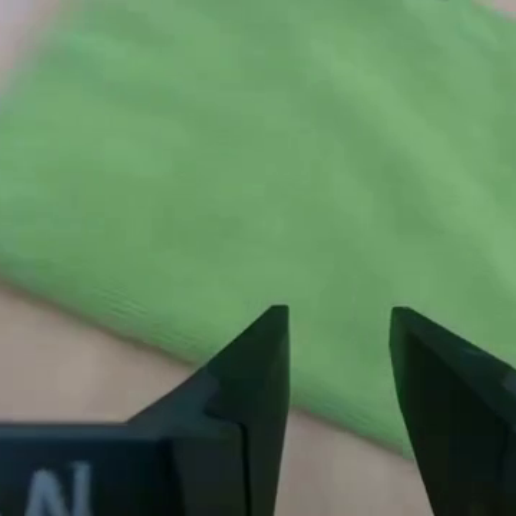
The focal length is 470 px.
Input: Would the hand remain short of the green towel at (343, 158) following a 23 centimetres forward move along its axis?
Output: nope
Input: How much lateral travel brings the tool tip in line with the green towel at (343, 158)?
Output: right: 0.012 metres
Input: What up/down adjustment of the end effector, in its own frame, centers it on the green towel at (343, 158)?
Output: up: 0.028 metres
